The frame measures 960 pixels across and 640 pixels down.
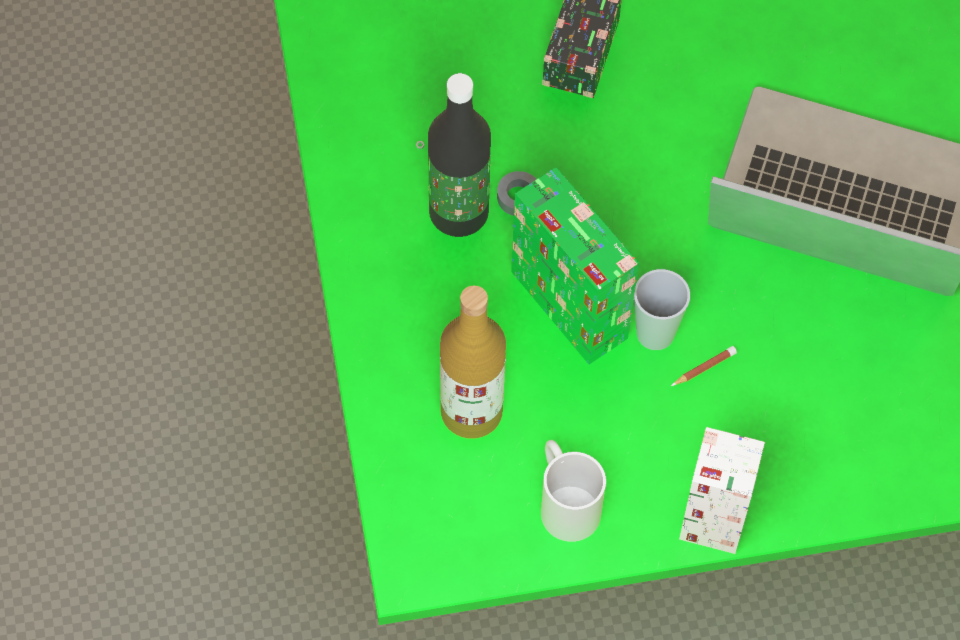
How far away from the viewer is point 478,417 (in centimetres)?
298.2

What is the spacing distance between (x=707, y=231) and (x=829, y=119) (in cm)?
22.7

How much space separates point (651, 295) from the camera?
3065 millimetres

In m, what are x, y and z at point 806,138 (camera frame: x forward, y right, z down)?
(3.217, 0.419, -0.233)

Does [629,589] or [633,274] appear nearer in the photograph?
[633,274]

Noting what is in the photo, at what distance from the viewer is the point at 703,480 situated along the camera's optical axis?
111.07 inches

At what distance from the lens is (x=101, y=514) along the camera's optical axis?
3.950m

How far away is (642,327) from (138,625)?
119.1cm

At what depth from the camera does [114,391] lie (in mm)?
4045

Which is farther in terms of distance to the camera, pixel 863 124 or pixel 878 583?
pixel 878 583

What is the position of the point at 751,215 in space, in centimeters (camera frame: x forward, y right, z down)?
(305.8, 33.1, -12.7)

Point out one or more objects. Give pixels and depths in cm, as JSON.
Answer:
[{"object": "bottle", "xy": [472, 369], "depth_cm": 286.7}]

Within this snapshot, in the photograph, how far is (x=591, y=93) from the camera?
10.644 ft

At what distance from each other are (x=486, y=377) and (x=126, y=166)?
4.948 ft

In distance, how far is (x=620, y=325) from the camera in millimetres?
3044

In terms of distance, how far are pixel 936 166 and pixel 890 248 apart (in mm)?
245

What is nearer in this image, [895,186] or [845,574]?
[895,186]

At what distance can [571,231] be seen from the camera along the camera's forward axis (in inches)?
115.57
